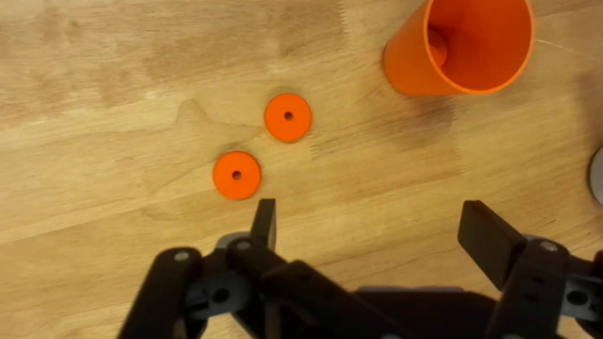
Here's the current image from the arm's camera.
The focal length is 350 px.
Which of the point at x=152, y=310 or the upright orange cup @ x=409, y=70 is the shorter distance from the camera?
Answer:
The point at x=152, y=310
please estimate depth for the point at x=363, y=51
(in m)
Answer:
0.286 meters
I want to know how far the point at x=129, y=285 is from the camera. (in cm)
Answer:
26.2 centimeters
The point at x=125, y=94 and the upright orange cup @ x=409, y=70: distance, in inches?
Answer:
8.1 inches
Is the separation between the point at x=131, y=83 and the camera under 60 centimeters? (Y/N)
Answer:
Y
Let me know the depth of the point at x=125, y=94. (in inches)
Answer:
10.0 inches
